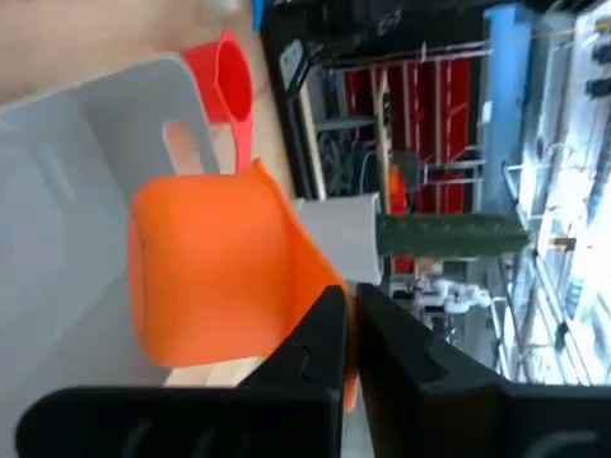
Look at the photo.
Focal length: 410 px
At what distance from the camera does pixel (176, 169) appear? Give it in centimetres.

Estimated at 25.9 centimetres.

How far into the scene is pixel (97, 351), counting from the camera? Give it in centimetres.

The depth is 25.3 centimetres.

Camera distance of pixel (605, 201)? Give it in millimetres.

Depth: 3746 millimetres.

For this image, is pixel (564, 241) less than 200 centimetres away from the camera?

Nope.

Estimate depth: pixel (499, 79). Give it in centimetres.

405.7 centimetres, roughly.

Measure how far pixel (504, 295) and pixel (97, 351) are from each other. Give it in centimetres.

Best guess: 515.8 centimetres.

